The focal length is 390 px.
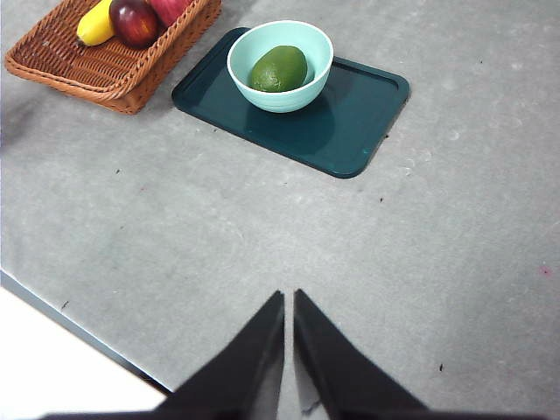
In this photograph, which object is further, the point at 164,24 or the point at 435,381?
the point at 164,24

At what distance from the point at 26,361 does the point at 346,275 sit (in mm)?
301

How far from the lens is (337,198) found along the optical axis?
41.5cm

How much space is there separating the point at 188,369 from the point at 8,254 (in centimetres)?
24.0

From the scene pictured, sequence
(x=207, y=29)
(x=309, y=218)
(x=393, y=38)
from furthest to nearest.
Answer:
(x=207, y=29) > (x=393, y=38) > (x=309, y=218)

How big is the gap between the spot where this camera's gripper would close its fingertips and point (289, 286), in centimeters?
25.2

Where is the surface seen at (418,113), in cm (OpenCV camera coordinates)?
(15.3, -11.2, 46.2)

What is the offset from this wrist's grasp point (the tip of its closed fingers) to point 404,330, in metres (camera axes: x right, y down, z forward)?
(0.101, 0.076, 0.220)

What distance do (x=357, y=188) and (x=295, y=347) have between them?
1.061ft

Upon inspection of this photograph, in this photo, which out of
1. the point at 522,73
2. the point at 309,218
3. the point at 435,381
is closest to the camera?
the point at 435,381

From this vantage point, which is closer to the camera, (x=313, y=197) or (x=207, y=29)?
(x=313, y=197)

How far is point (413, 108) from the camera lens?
466 millimetres

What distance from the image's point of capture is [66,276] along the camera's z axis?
39.8 cm

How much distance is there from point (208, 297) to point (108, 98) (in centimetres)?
25.3

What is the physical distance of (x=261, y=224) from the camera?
1.338 feet

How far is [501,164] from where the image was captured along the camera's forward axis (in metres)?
0.416

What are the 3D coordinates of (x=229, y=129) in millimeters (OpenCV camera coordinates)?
(-69, -95, 472)

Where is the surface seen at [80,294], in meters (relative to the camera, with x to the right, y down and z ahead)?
(-0.202, 0.084, 0.387)

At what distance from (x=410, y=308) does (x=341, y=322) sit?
63mm

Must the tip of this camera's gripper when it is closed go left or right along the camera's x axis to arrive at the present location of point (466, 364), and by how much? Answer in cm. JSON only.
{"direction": "right", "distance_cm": 14.6}

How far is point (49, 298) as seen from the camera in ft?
1.273

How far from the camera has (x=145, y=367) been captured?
0.347 metres

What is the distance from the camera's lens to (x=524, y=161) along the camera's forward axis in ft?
1.366

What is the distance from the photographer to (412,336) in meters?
0.340

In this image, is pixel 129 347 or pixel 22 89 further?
pixel 22 89

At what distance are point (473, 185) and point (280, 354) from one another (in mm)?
364

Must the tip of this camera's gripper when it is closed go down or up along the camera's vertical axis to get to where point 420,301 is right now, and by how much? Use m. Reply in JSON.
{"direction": "down", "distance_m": 0.053}
